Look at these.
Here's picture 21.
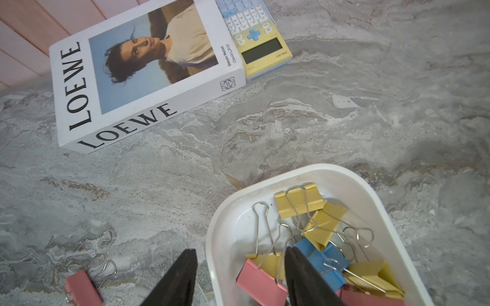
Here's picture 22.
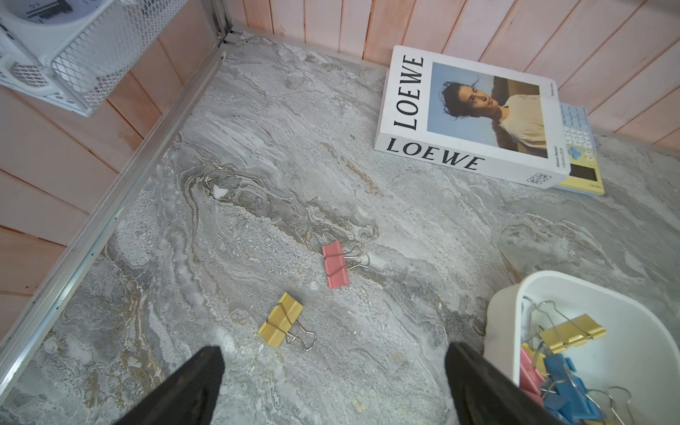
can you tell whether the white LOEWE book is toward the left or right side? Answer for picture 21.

left

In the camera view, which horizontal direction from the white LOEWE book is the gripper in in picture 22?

left

